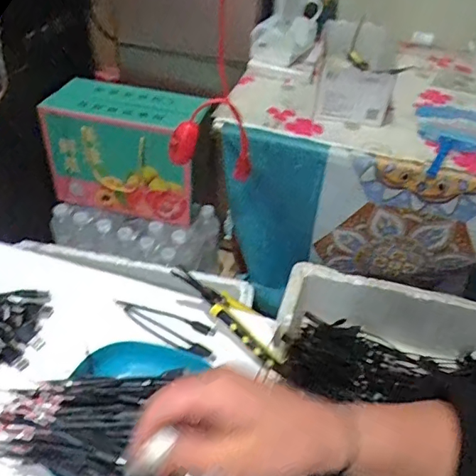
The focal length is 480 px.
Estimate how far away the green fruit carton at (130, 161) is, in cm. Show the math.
Edges: (44, 141), (191, 163)
Actual span ~ 33.0 cm
Span in pixels = sqrt((191 - 44)**2 + (163 - 141)**2) = 149 px
Distance from the camera = focal length * actual span / span in pixels = 480 * 33.0 / 149 = 106.3 cm
